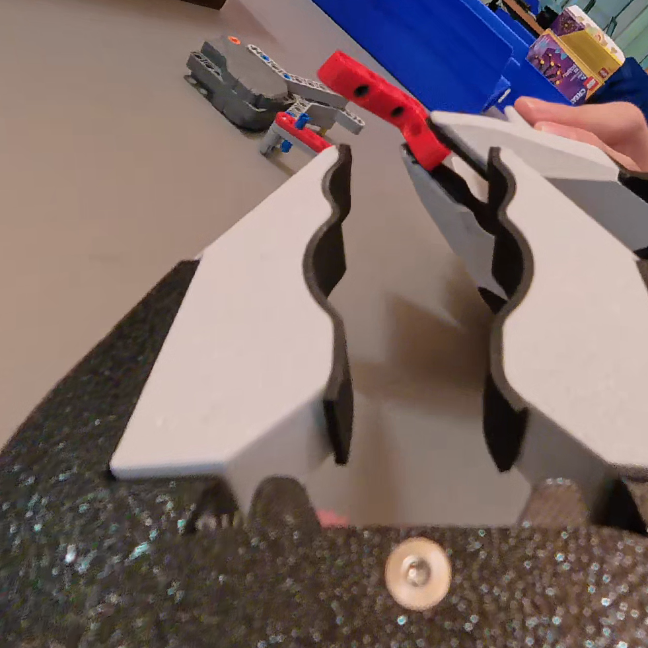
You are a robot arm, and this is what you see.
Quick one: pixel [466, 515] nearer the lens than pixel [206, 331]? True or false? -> false
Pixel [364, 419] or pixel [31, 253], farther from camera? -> pixel [364, 419]
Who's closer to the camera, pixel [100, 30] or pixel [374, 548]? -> pixel [374, 548]
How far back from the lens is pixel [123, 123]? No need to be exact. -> about 23 centimetres
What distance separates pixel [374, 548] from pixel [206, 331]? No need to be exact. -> about 4 centimetres
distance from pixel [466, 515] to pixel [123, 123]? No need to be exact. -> about 21 centimetres
